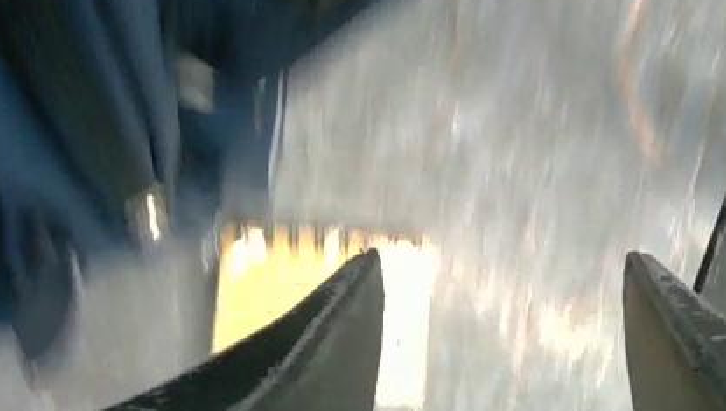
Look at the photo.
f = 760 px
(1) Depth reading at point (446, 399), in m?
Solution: 0.422 m.
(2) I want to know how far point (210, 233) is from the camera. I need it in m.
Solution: 0.400 m.
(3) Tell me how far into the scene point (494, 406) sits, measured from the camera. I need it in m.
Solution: 0.428 m.
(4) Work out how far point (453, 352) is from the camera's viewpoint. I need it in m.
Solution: 0.425 m.
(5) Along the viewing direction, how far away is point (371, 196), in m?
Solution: 0.422 m.
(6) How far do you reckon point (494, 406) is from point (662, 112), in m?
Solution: 0.221 m.
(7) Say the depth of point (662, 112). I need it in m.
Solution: 0.477 m.
